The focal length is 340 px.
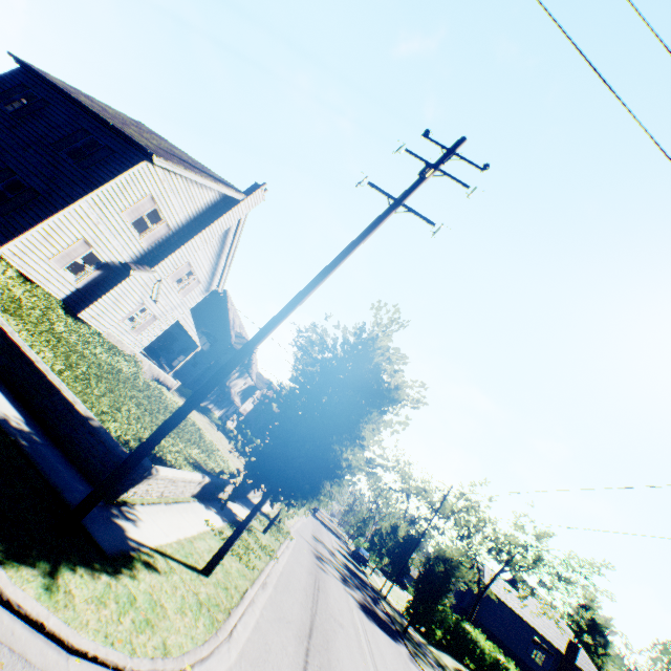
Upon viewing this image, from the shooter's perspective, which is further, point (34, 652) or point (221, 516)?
point (221, 516)

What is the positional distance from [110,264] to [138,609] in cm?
1583

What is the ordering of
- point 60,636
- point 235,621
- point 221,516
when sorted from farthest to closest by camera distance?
point 221,516 → point 235,621 → point 60,636

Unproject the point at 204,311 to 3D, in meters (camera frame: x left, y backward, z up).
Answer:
(15.43, -39.66, 2.79)

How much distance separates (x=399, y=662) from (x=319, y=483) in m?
13.6

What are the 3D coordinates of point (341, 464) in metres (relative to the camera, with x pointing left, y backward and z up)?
(-0.13, -7.79, -3.01)

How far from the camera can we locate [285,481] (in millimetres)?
7188

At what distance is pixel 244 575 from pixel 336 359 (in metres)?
6.31

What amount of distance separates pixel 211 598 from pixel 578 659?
54181 mm

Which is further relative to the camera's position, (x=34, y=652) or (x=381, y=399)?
(x=381, y=399)

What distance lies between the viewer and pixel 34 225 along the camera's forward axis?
1282 centimetres

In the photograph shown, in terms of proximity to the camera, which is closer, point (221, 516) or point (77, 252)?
point (221, 516)

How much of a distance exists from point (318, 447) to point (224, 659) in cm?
376

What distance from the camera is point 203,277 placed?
875 inches

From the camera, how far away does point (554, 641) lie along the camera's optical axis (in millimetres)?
38781

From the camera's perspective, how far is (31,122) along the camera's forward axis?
15.4m

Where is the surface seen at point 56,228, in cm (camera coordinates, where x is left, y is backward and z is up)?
(1114, -1338, 428)

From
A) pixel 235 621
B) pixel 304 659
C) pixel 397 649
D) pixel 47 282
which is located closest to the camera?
pixel 235 621

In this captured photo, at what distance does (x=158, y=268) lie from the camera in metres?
18.0

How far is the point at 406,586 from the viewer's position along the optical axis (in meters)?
54.2

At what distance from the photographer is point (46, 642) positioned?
3475 mm

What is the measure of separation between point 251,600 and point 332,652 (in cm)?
340

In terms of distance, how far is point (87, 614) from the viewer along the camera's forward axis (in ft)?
13.2
